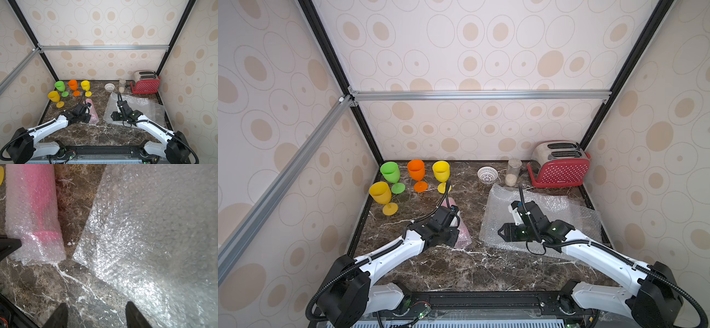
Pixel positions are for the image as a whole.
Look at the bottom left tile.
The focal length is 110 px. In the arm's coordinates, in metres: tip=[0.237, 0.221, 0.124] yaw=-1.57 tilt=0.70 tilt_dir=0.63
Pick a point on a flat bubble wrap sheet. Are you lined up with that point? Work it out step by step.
Flat bubble wrap sheet: pixel (178, 232)
Where the gripper would land, going straight down: (124, 282)
Gap right in the image ~ 0.077 m
Gap up in the image ~ 0.072 m
Image right, in the arm's axes = (cos(yaw), sin(yaw)) = (cos(-1.57), sin(-1.57)) = (0.001, -1.000)
Image up, in the arm's axes = (-sin(yaw), cos(yaw)) = (1.000, 0.001)
Move = gap right * image right + gap up * image up = 0.077 * (0.001, -1.000) + 0.072 * (1.000, 0.001) = (0.072, -0.077) m
New position = tip + move = (0.237, 0.221) + (0.072, -0.077) = (0.309, 0.144) m
Distance to move = sqrt(0.072**2 + (-0.077)**2) = 0.105 m
Lined up (within 0.02 m)? 0.105 >= 0.02, so no
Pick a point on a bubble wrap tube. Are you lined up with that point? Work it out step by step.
Bubble wrap tube: pixel (34, 198)
Where the gripper would land, going straight down: (124, 282)
Gap right in the image ~ -0.152 m
Gap up in the image ~ 0.142 m
Image right, in the arm's axes = (cos(yaw), sin(yaw)) = (cos(-1.57), sin(-1.57)) = (0.001, -1.000)
Image up, in the arm's axes = (-sin(yaw), cos(yaw)) = (1.000, 0.001)
Move = gap right * image right + gap up * image up = -0.152 * (0.001, -1.000) + 0.142 * (1.000, 0.001) = (0.142, 0.152) m
New position = tip + move = (0.237, 0.221) + (0.142, 0.152) = (0.379, 0.373) m
Distance to move = sqrt(0.142**2 + 0.152**2) = 0.208 m
Lined up (within 0.02 m)? 0.208 >= 0.02, so no
